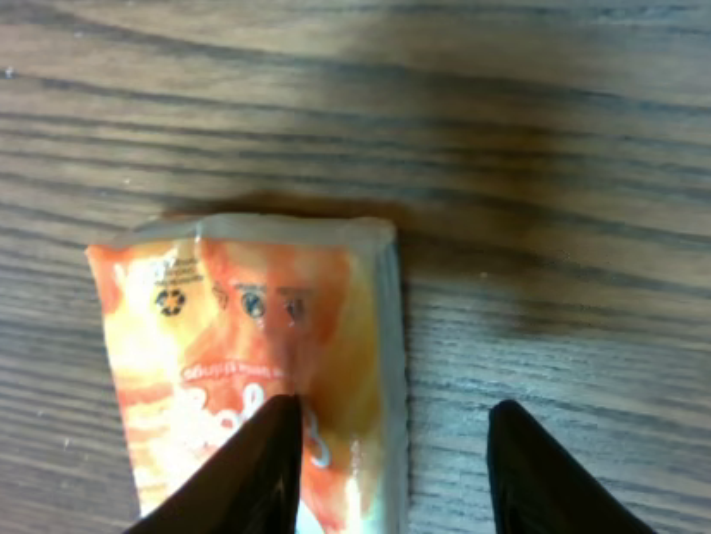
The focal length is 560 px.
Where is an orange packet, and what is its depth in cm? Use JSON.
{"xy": [250, 298], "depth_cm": 9.8}
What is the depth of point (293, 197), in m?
0.113
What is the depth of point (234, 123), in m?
0.111
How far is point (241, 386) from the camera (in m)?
0.102
